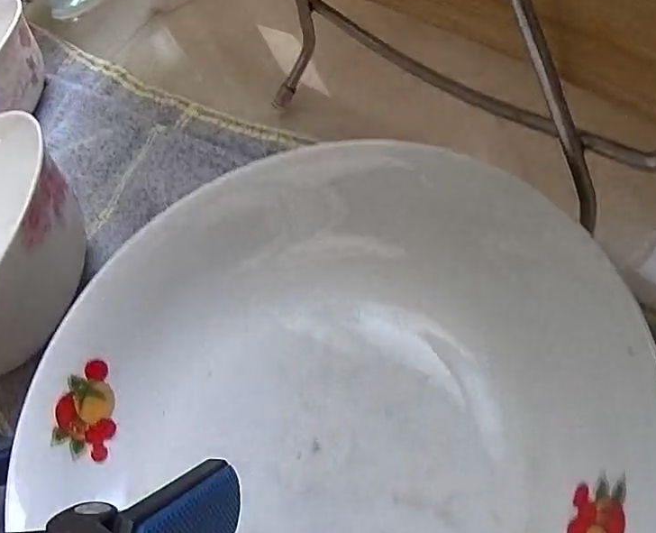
What's the distance to the point at x=248, y=115 from the camera position? Round it.
=> 27 centimeters
Can you tell if the point at x=289, y=3 is more than 10 centimeters away from the camera? Yes or no?
=> yes
closer one? the point at x=70, y=429 / the point at x=232, y=73
=> the point at x=70, y=429
the point at x=297, y=334 vs the point at x=641, y=502, which is further away
=> the point at x=297, y=334
How far away does the point at x=632, y=472 sit from the point where this was shot? Round it.
=> 12 centimeters
